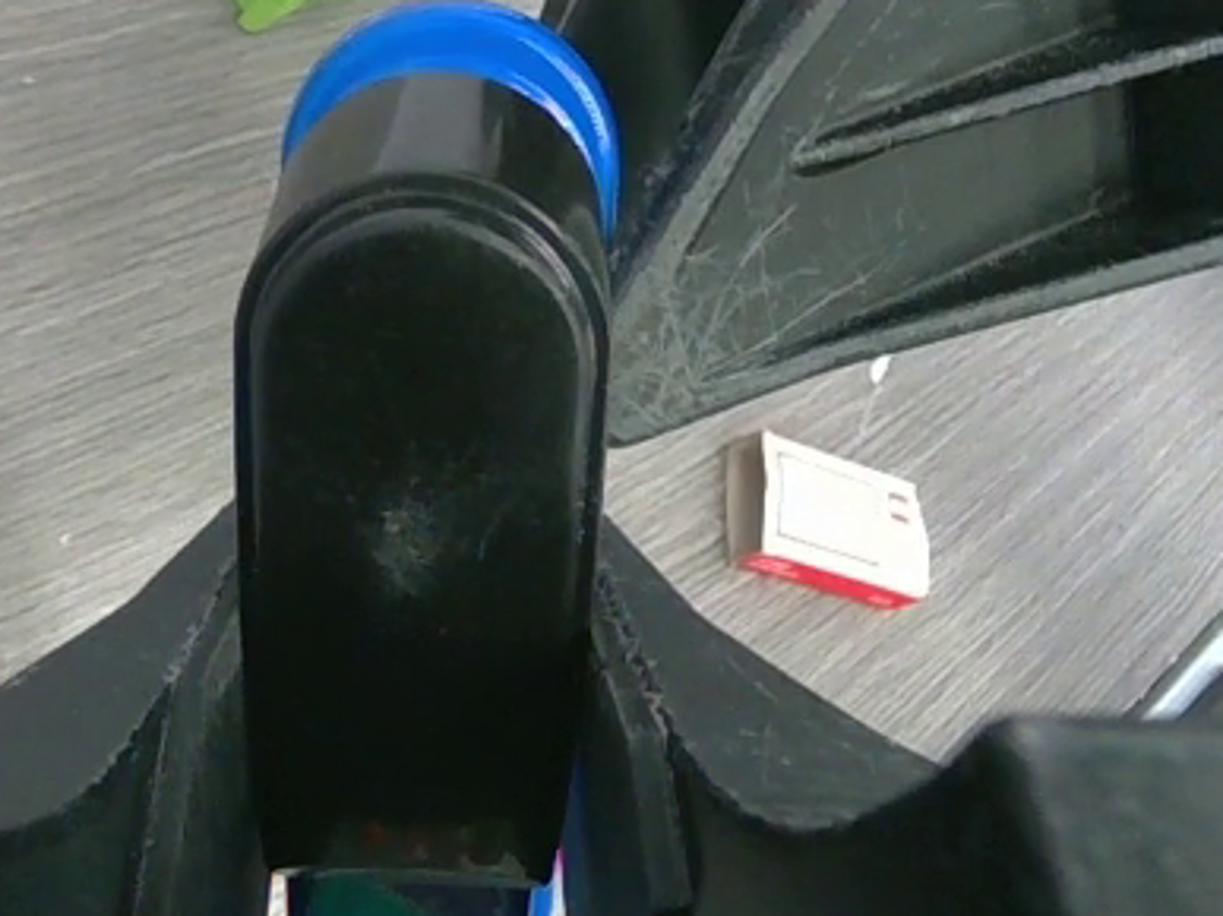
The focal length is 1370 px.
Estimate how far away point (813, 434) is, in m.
0.437
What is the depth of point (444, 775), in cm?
11.1
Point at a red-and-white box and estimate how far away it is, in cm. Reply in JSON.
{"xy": [823, 513], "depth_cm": 40.3}
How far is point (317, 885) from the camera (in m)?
0.120
